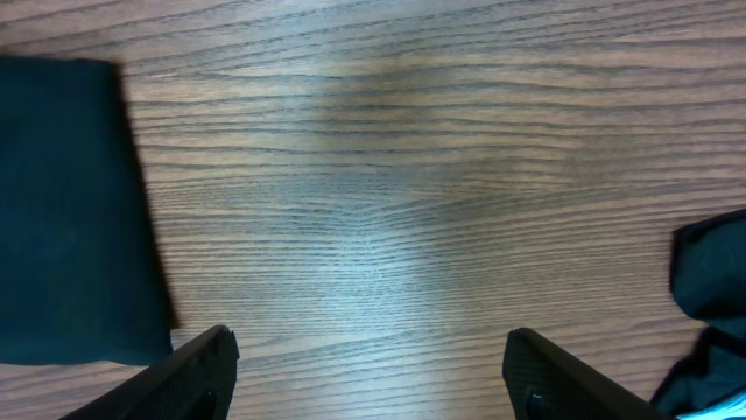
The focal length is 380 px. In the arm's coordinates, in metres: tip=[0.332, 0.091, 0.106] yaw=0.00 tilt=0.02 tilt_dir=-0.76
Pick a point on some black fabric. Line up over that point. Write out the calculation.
Black fabric: at (84, 299)
Going straight down, the gripper lands at: (367, 180)
Error right in the picture ~ -0.163 m
Error up in the picture ~ -0.068 m
Picture right, in the arm's axes = (cos(yaw), sin(yaw)) = (cos(0.00), sin(0.00)) = (1.000, 0.000)
Picture up, in the arm's axes = (-sin(yaw), cos(yaw)) = (0.000, 1.000)
Move = error right * picture right + error up * picture up = -0.163 * (1.000, 0.000) + (-0.068) * (0.000, 1.000) = (-0.163, -0.068) m
Target = tip + move = (0.332, 0.091) + (-0.163, -0.068) = (0.169, 0.023) m
Length of the move = sqrt((-0.163)**2 + (-0.068)**2) = 0.177 m
Lined up already (within 0.02 m)? 0.177 >= 0.02, so no
